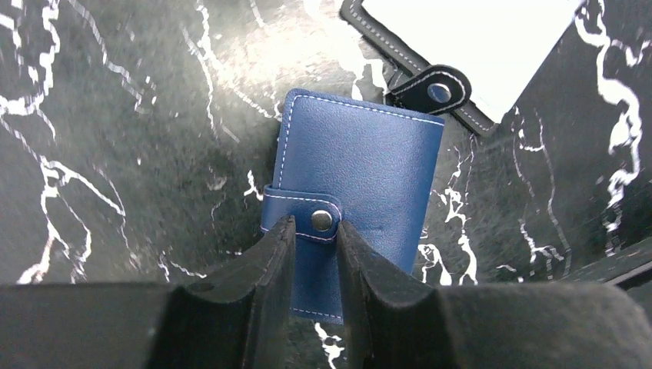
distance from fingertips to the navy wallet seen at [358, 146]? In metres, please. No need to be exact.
Measured from the fingertips, the navy wallet seen at [358, 146] is 0.04 m away.
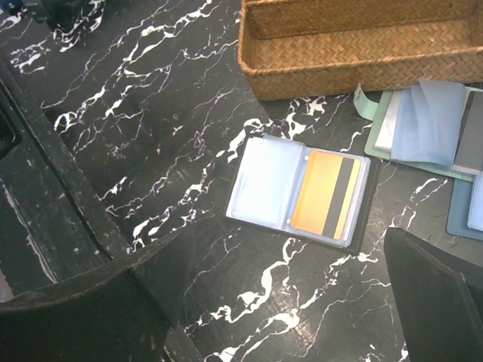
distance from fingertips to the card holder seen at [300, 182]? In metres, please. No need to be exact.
Measured from the fingertips, the card holder seen at [300, 182] is 0.22 m away.
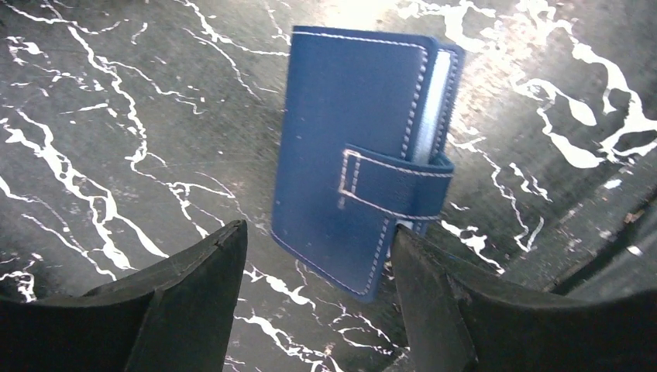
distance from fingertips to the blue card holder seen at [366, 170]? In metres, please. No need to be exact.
Measured from the fingertips, the blue card holder seen at [366, 170] is 0.04 m away.
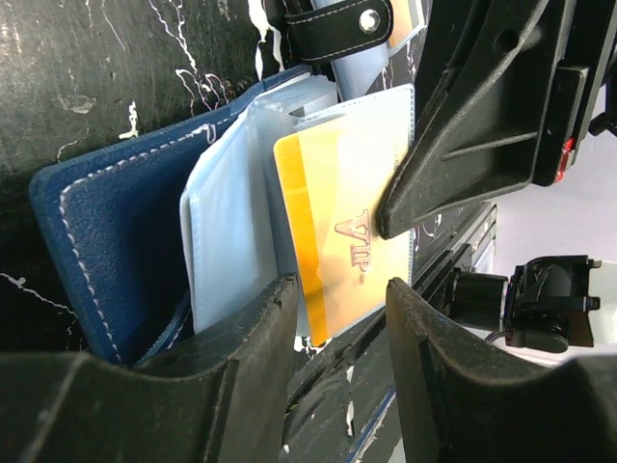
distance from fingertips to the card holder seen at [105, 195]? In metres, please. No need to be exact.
Measured from the fingertips, the card holder seen at [105, 195] is 0.08 m away.
